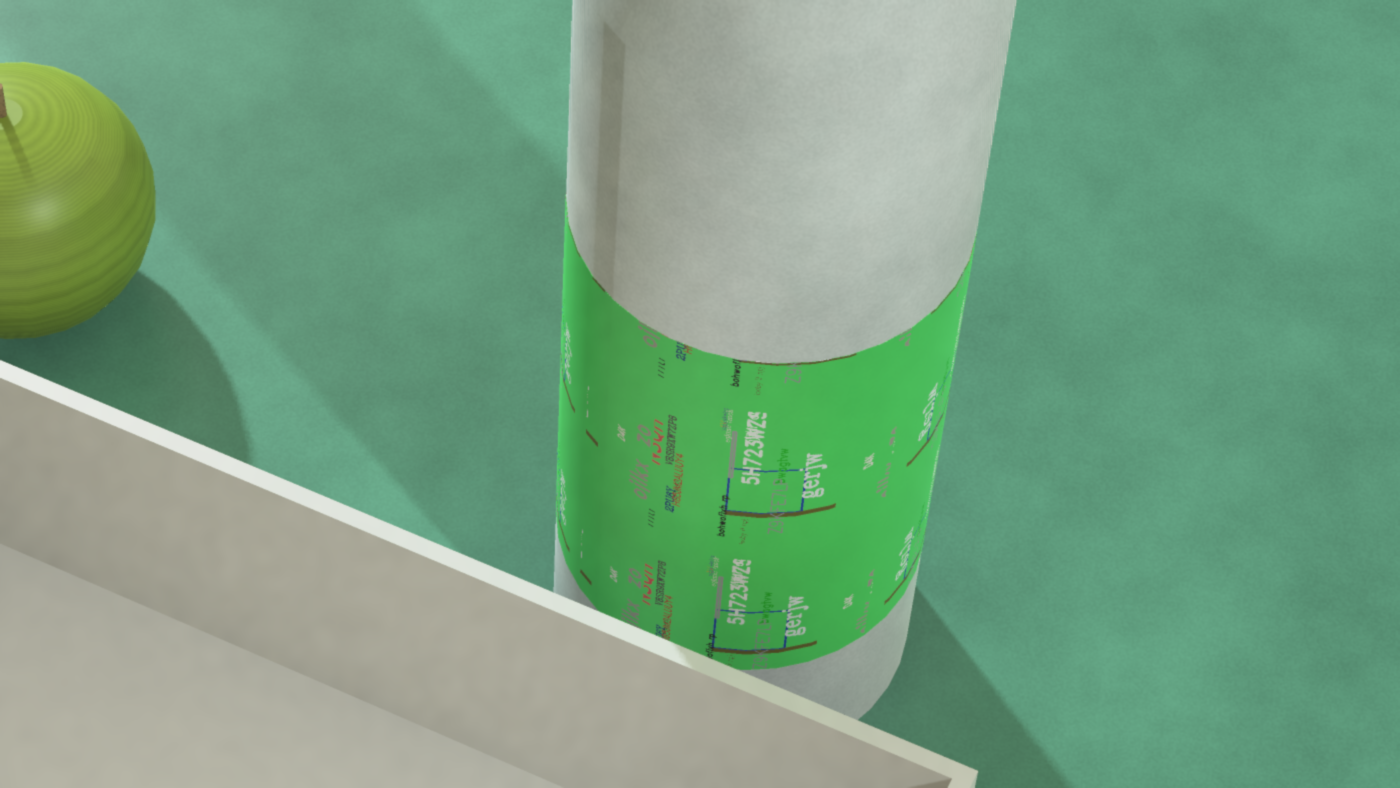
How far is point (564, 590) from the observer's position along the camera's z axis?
0.854 metres

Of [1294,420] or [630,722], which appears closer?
[630,722]

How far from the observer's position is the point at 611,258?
28.99 inches

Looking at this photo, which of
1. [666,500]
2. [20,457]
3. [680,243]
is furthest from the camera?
[20,457]

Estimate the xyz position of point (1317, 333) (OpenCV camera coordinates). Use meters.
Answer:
(0.164, -0.016, 0.950)

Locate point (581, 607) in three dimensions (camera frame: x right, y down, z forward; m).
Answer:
(-0.026, 0.047, 0.794)

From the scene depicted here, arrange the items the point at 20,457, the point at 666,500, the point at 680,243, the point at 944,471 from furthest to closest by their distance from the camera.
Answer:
the point at 944,471 > the point at 20,457 > the point at 666,500 > the point at 680,243

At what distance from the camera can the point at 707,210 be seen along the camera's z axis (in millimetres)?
704

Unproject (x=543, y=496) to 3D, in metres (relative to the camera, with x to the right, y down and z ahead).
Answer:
(-0.040, 0.026, 0.905)

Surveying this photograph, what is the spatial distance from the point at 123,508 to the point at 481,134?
0.183 metres

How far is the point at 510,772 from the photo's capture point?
2.792ft

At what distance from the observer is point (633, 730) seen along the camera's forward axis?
0.816 meters

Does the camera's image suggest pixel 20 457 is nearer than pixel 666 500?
No

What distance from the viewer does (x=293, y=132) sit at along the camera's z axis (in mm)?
975

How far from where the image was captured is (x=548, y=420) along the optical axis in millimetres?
919

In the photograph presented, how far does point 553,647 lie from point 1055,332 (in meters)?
0.203

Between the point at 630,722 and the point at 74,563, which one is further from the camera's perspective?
the point at 74,563

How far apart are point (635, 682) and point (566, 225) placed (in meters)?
0.108

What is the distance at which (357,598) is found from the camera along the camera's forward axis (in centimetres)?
82.7

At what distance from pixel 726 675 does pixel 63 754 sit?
17.0 centimetres

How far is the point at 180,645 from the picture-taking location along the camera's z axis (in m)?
0.868

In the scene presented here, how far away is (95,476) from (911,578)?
7.61 inches

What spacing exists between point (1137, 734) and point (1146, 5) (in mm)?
246
